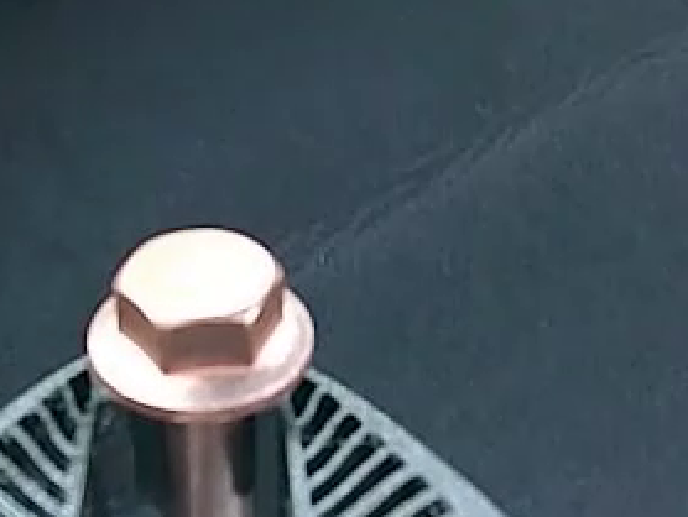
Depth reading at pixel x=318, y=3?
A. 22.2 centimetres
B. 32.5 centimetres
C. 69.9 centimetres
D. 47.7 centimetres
D.
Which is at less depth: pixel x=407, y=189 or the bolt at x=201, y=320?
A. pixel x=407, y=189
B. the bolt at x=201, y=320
B.
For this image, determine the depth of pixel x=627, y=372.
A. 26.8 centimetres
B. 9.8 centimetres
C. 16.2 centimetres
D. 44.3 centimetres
D.
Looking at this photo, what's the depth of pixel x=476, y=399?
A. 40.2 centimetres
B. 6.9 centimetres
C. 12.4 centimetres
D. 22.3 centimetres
A.
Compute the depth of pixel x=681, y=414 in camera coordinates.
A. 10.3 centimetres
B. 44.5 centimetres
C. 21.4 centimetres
B.
